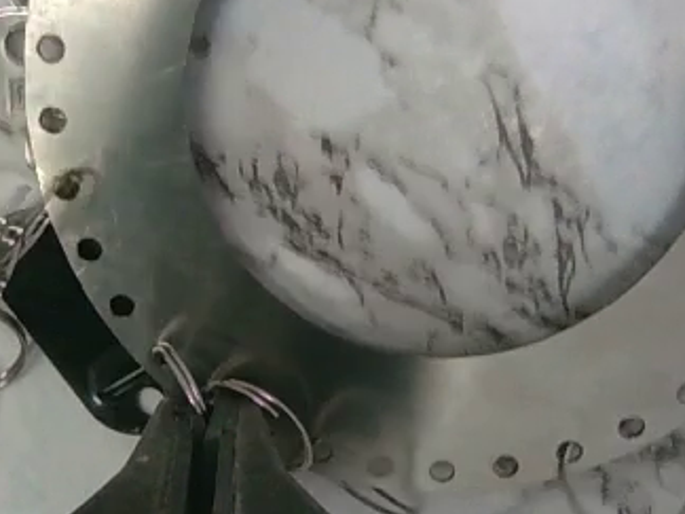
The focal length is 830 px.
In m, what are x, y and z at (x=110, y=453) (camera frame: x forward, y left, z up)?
(0.158, 0.046, -0.039)

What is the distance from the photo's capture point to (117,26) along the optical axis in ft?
0.441

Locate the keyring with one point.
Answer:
(297, 417)

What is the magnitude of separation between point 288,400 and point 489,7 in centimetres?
7.6

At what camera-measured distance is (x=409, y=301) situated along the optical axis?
151mm

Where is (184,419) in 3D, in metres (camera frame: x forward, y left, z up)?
(0.126, 0.024, -0.025)

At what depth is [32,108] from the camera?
0.137 m

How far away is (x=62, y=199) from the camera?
0.463ft

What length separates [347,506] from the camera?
16.1cm

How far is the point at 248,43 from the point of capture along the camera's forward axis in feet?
0.460

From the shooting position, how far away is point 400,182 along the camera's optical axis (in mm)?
146

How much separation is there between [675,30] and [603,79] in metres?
0.013

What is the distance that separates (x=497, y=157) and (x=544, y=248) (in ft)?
0.060

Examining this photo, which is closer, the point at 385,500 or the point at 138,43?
the point at 138,43

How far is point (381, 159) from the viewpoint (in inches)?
5.71

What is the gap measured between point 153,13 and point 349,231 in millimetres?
49
